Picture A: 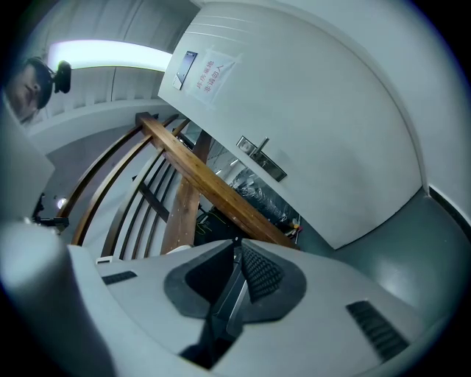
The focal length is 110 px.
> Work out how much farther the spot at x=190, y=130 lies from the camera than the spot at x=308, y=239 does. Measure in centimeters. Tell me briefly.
Around 294 cm deeper.
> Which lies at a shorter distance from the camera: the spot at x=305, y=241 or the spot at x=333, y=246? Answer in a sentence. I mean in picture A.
The spot at x=333, y=246 is closer to the camera.
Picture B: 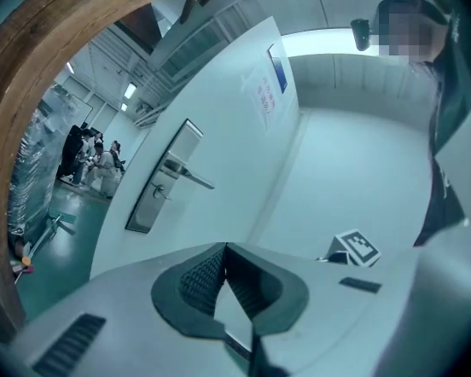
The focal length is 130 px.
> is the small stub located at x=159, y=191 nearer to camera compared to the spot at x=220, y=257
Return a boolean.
false
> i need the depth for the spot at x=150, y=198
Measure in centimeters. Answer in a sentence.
That's 30 cm.
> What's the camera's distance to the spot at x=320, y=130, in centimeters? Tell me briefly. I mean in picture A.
Approximately 43 cm.
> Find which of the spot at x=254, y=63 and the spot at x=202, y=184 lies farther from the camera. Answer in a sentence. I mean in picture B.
I'd go with the spot at x=254, y=63.
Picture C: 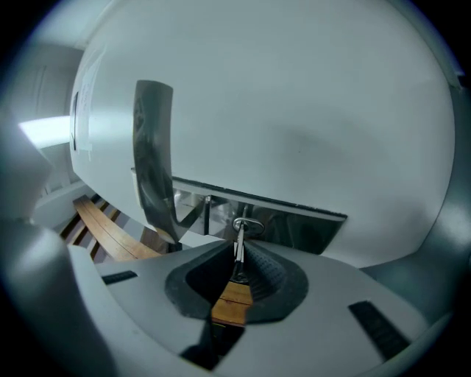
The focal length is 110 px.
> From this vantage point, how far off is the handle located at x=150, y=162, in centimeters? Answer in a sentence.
The camera is 7 cm from the handle located at x=150, y=162.
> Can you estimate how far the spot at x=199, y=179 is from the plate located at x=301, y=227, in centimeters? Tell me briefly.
~13 cm
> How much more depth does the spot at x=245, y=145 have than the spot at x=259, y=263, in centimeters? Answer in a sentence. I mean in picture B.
Depth difference is 47 cm.
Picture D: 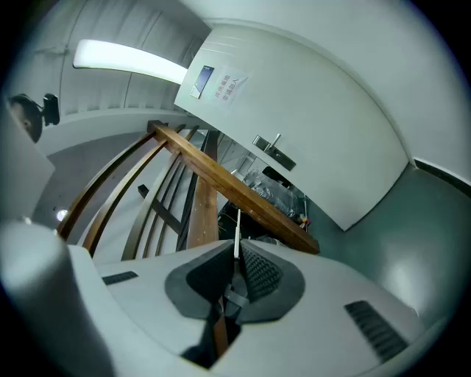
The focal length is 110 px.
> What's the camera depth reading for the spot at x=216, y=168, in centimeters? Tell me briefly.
99 cm from the camera.
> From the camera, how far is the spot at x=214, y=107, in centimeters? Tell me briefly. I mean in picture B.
35 cm.
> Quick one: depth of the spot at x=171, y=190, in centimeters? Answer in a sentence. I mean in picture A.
It's roughly 217 cm from the lens.
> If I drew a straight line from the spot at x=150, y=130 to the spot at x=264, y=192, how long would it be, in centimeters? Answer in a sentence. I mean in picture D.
That's roughly 161 cm.
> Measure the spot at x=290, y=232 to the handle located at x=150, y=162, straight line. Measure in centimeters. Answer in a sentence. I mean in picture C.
That's roughly 16 cm.
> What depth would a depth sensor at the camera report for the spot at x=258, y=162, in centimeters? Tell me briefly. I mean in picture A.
Close to 64 cm.
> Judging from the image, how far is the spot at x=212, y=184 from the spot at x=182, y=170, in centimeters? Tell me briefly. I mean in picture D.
About 228 cm apart.
